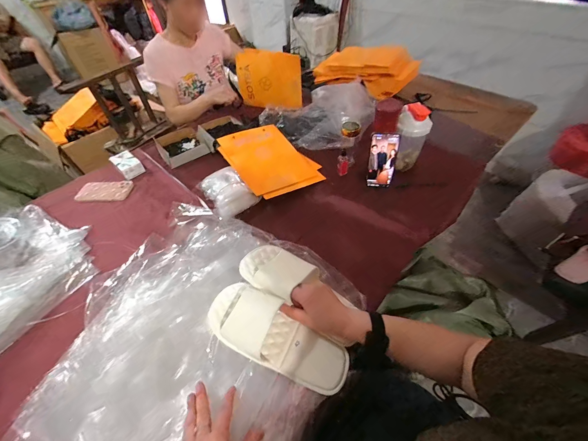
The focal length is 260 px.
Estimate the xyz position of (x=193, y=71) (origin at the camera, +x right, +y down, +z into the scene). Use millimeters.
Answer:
(-497, -735, 1275)

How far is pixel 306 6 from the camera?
205.0 centimetres

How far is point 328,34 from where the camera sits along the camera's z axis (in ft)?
7.247

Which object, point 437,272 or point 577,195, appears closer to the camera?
point 437,272

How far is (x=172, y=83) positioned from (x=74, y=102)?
76.1cm

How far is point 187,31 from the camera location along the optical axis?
113.9 centimetres

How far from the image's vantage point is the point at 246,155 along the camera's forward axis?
33.28 inches

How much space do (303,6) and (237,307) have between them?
247.9cm

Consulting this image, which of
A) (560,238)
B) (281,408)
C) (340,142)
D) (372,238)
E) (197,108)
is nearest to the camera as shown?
(281,408)

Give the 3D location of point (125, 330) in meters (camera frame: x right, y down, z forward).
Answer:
(-0.327, 0.214, 0.502)

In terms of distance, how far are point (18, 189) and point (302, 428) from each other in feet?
4.444

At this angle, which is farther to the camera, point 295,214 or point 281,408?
point 295,214

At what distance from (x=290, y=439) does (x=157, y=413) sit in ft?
0.735

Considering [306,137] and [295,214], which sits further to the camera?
[306,137]

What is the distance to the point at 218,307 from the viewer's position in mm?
509

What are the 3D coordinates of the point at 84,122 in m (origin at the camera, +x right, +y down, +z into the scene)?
(-1.223, -0.571, 1.508)

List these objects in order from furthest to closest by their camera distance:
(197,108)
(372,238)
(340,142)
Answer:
(197,108)
(340,142)
(372,238)

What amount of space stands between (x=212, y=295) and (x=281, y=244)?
0.614 ft

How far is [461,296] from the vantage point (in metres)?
1.074

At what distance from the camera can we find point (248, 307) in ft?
1.580

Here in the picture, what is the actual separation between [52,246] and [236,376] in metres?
0.607

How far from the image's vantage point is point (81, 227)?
736 mm

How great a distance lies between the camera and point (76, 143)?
1361 mm
